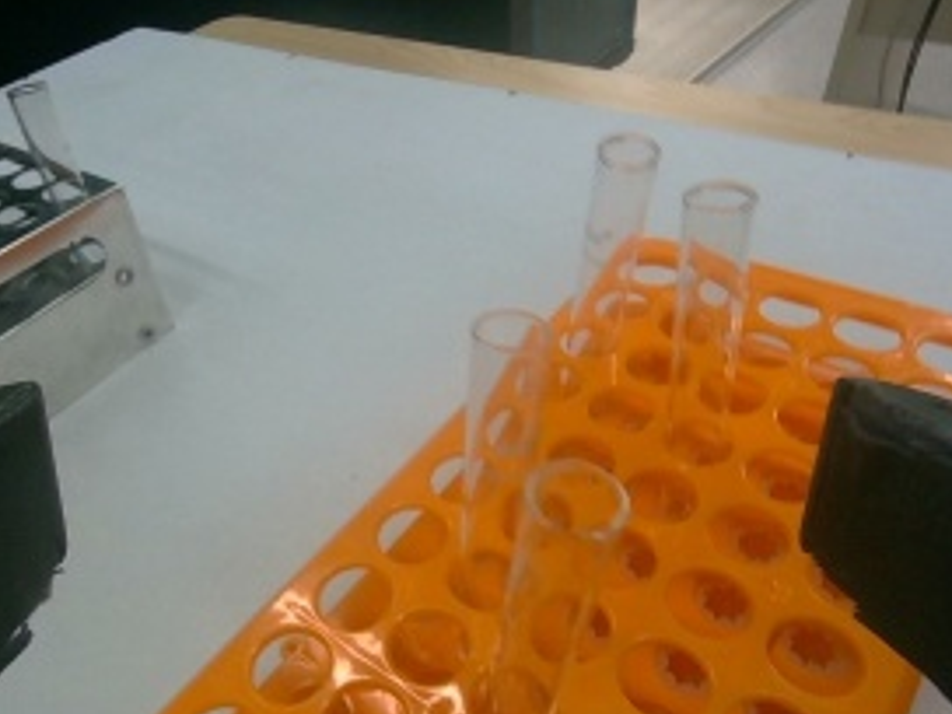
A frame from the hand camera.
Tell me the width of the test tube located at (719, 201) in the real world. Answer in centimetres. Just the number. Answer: 1.5
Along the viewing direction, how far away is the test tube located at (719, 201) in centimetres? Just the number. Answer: 16.3
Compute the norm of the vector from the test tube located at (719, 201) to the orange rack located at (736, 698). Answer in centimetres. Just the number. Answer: 10.4
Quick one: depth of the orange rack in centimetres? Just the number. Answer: 15.3
